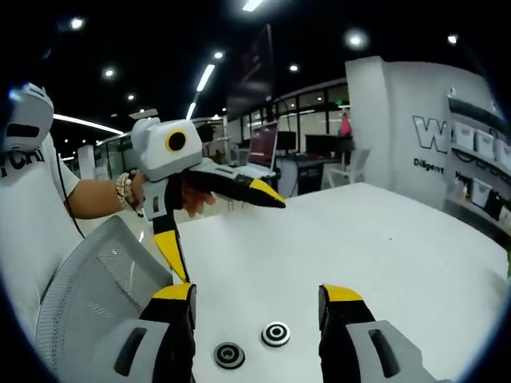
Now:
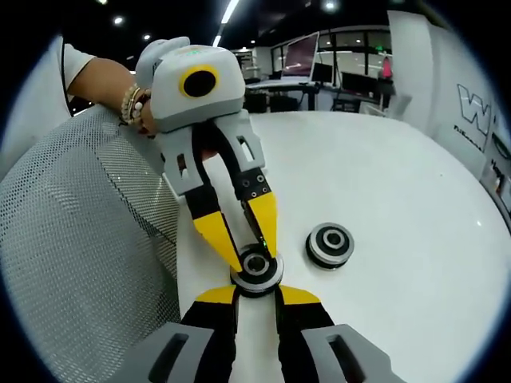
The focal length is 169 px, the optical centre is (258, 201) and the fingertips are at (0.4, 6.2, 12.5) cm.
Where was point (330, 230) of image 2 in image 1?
[274, 326]
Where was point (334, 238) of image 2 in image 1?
[277, 331]
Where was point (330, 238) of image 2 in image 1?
[274, 331]
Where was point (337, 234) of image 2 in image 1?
[279, 328]
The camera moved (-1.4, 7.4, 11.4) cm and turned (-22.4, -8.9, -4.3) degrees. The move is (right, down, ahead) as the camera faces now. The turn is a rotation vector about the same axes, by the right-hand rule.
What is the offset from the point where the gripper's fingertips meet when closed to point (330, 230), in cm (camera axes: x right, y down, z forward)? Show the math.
Same point in image 1: (274, 326)
Lens distortion: too large to triangulate
Depth by eye ~ 14.2 cm
Right of the camera ~ 6.6 cm
Down from the camera ~ 2.6 cm
From the fingertips = (right, down, depth) - fingertips = (6.6, 2.6, 14.2) - (0.4, 6.2, 12.5) = (6.2, -3.6, 1.7) cm
If I closed now, would that point be between the fingertips? no
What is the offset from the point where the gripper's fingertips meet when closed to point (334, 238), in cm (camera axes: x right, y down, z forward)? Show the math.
Same point in image 1: (277, 331)
Lens distortion: too large to triangulate
Depth by eye ~ 13.6 cm
Right of the camera ~ 6.8 cm
Down from the camera ~ 3.2 cm
From the fingertips = (right, down, depth) - fingertips = (6.8, 3.2, 13.6) - (0.4, 6.2, 12.5) = (6.4, -3.0, 1.1) cm
If I closed now, would that point be between the fingertips? no
